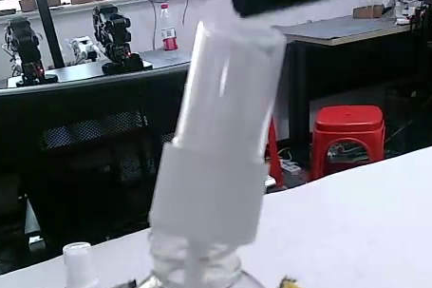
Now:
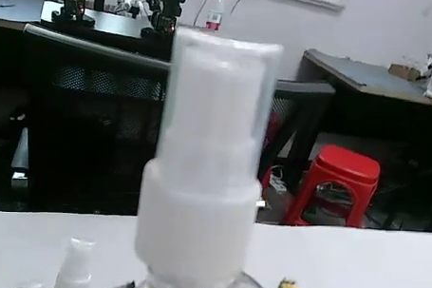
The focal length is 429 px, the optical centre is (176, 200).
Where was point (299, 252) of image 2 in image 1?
[317, 205]
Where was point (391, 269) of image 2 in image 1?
[415, 188]
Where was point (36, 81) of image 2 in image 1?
[16, 146]
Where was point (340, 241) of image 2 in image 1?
[355, 182]
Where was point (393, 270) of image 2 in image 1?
[418, 188]
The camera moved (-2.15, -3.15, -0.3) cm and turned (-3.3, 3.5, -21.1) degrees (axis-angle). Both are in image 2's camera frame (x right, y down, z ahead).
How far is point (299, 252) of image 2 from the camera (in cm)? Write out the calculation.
Match in image 1: (317, 205)
Lens distortion: small
With the camera's turn undone = (317, 205) rotated by (3.3, -3.5, 21.1) degrees = (282, 226)
Disparity in y = 226 − 252 = -26 px
Pixels from centre = 226 − 200 = 26 px
Depth = (focal length × move down − pixels from centre × move ahead) / disparity = (429 × (-3.15) − 26 × (-0.3)) / (-26) = (-1351.35 − (-7.8)) / (-26) = -1343.55 / (-26) = 51.7 cm
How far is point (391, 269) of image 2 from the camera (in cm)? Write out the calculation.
Match in image 1: (415, 188)
Lens distortion: small
With the camera's turn undone = (415, 188) rotated by (3.3, -3.5, 21.1) degrees = (375, 244)
Disparity in y = 244 − 269 = -25 px
Pixels from centre = 244 − 200 = 44 px
Depth = (focal length × move down − pixels from centre × move ahead) / disparity = (429 × (-3.15) − 44 × (-0.3)) / (-25) = (-1351.35 − (-13.2)) / (-25) = -1338.15 / (-25) = 53.5 cm
